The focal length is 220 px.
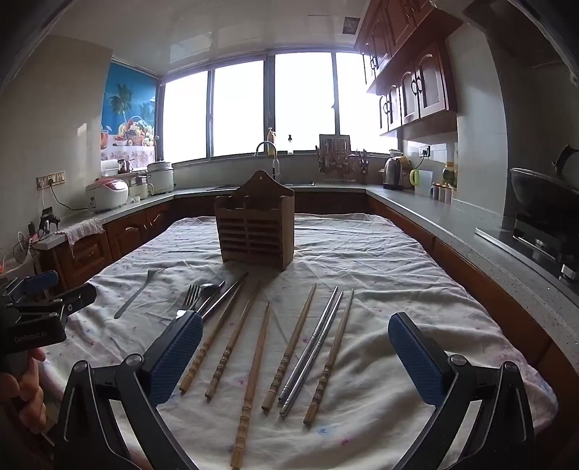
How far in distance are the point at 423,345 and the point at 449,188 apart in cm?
111.3

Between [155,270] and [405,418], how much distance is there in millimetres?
556

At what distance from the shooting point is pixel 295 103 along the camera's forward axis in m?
1.902

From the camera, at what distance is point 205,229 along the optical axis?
31.66 inches

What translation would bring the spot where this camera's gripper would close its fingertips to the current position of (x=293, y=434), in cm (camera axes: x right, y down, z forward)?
(-0.2, 12.0, 0.8)

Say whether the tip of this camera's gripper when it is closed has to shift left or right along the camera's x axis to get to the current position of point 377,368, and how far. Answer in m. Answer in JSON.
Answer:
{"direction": "right", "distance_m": 0.086}

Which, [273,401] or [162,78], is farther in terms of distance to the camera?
[162,78]

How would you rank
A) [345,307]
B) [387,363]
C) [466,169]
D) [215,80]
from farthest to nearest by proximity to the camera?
[215,80] > [466,169] > [345,307] > [387,363]

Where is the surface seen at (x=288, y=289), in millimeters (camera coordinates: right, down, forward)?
(-10, 72, 380)

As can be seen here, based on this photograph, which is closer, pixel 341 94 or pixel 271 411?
pixel 271 411

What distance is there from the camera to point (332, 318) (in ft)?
0.967

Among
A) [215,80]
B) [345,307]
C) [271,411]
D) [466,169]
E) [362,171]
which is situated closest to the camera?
[271,411]

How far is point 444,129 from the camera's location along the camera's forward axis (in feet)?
3.323

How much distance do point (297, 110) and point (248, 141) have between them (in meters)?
0.592

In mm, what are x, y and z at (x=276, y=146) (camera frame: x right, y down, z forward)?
(-176, -996, 2031)

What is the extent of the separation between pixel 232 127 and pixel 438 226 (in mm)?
2222

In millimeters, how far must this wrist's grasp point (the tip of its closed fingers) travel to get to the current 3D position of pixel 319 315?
189

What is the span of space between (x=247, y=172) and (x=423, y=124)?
1566 mm

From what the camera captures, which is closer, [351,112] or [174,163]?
[351,112]

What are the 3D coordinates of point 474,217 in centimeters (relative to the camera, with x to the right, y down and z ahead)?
(67.6, -11.6, 62.9)

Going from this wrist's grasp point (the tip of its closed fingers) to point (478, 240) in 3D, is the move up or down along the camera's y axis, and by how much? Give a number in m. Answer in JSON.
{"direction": "up", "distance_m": 0.054}

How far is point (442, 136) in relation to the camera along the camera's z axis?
3.736 feet

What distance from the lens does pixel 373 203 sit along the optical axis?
120.7cm

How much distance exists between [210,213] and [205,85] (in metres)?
1.648

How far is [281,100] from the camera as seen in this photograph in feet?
6.246

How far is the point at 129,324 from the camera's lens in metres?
0.271

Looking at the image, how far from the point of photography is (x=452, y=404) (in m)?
0.041
